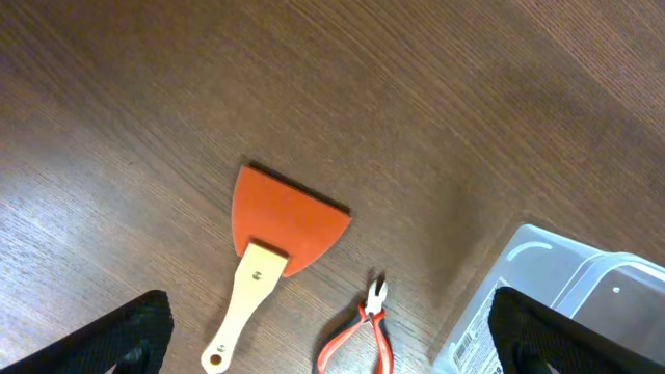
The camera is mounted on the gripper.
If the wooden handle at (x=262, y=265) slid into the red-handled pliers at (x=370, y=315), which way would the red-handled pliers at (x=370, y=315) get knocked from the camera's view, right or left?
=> right
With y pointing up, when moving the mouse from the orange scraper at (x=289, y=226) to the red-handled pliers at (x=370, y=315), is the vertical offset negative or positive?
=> negative
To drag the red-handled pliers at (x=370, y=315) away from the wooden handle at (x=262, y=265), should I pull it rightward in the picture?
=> yes
